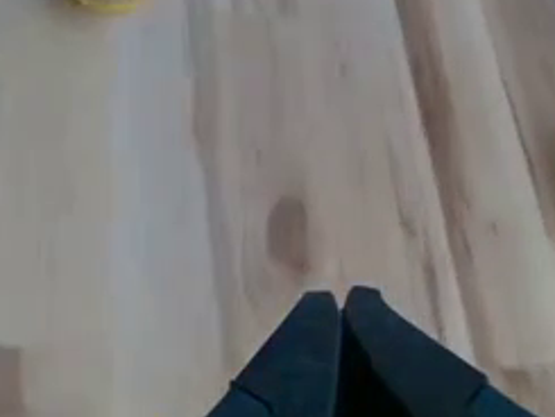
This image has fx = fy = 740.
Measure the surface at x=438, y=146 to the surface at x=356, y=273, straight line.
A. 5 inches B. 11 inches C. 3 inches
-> C
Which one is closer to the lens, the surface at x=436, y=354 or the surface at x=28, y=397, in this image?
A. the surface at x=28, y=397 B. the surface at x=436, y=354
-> B
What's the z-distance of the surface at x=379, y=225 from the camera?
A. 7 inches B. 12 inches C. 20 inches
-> B
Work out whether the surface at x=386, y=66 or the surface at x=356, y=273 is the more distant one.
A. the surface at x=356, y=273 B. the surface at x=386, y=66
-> B
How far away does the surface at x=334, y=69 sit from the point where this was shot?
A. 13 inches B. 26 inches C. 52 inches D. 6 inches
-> A
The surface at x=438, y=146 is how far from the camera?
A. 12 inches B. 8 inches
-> A
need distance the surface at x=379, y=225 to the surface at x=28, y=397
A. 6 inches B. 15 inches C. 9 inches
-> A
